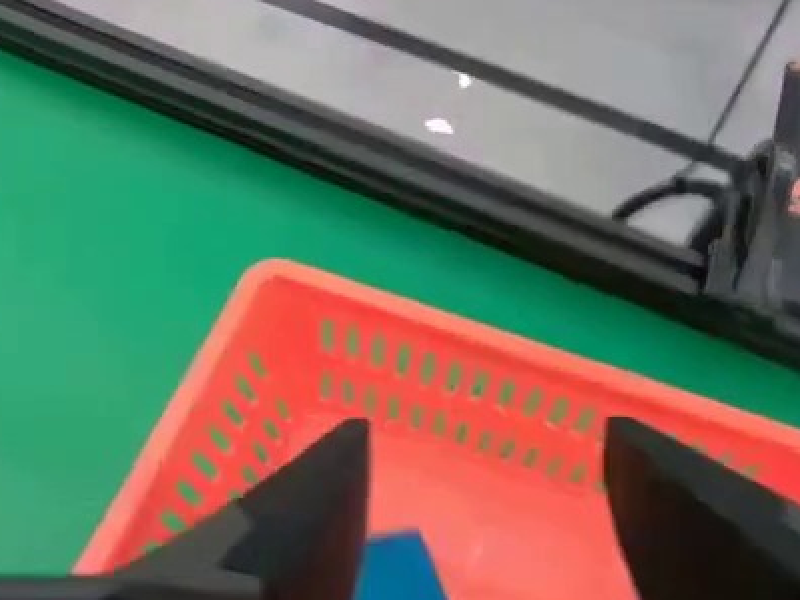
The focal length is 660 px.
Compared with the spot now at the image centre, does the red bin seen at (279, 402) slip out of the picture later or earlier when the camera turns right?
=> Earlier.
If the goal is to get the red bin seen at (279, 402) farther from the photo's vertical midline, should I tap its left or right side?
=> Right.
